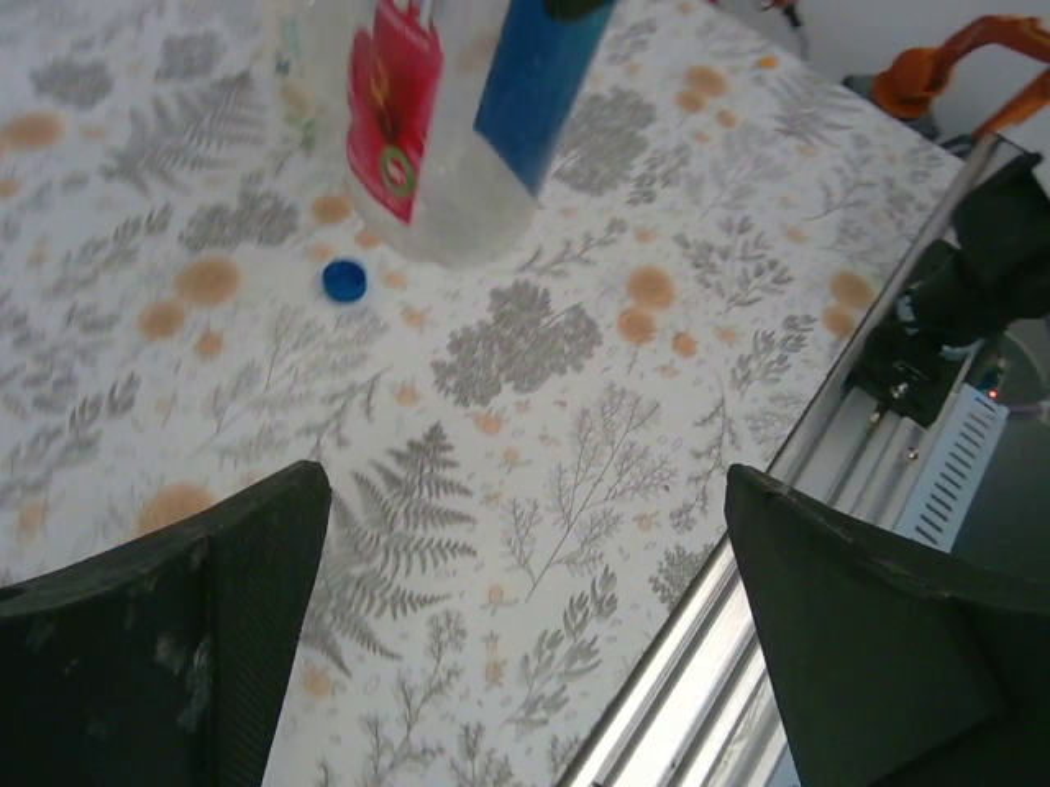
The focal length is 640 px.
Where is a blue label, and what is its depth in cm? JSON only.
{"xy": [542, 61], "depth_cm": 14.9}
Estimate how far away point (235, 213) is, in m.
0.474
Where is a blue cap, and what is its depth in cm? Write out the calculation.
Location: (345, 279)
Edges: (344, 259), (344, 302)
Size in pixels = 302 − 259 = 43 px
Real size ≈ 3.1 cm
Depth = focal length × real size / size in pixels = 640 × 3.1 / 43 = 46.1 cm
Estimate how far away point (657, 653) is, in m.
0.379
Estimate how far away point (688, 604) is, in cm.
39.5
